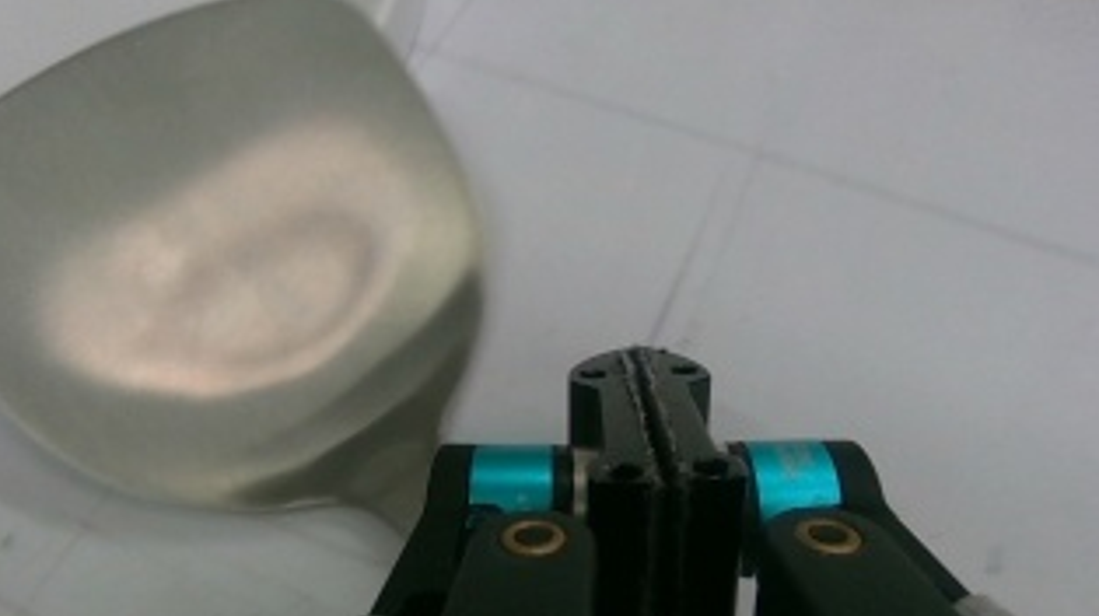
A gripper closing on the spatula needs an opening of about three inches.
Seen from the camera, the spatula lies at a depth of five inches.
